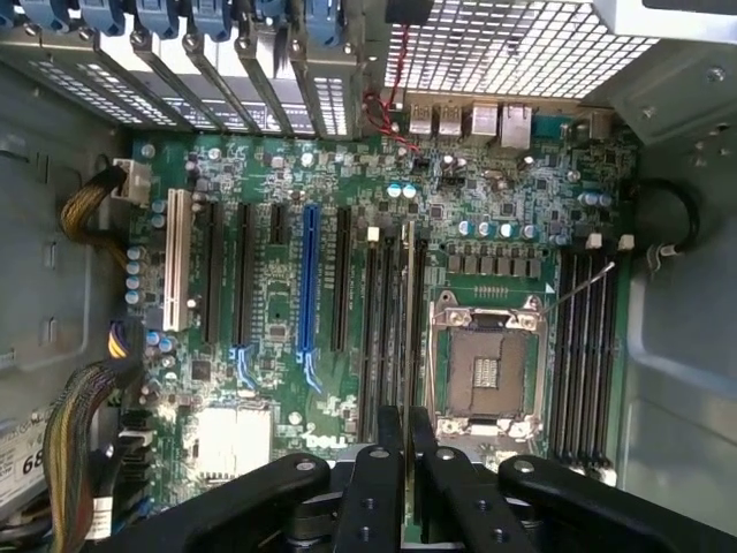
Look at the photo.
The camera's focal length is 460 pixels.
What's farther from the viewpoint: the spot at pixel (703, 172) or the spot at pixel (365, 35)? Tell me briefly. The spot at pixel (703, 172).
distance the spot at pixel (173, 332) and the spot at pixel (28, 90)
Round it. Tell me briefly. ~15 cm
Can you tell me whether the spot at pixel (374, 237) or the spot at pixel (381, 53) is closer to the camera? Tell me briefly. The spot at pixel (381, 53) is closer.
How far is the spot at pixel (724, 346) to the spot at pixel (703, 172)? Round it. Tell me briefly. The distance is about 9 cm.
From where the camera stands, is the spot at pixel (173, 332) or the spot at pixel (724, 346) closer? Tell me briefly. The spot at pixel (724, 346) is nearer.
What's the camera's distance to the spot at pixel (28, 90)? Round it. Tell me briefly. 20 cm.
Please compute the straight-line distance between the spot at pixel (374, 237) and the spot at pixel (381, 53). Round it. Tell me briefly. Best guess: 10 cm.
